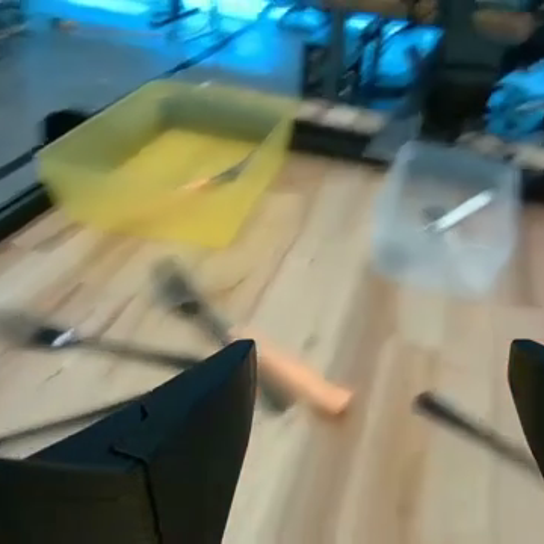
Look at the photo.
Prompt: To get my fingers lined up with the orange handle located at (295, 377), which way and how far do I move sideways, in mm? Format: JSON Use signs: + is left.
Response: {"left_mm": 42}

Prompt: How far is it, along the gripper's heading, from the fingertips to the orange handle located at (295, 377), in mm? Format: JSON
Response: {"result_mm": 205}

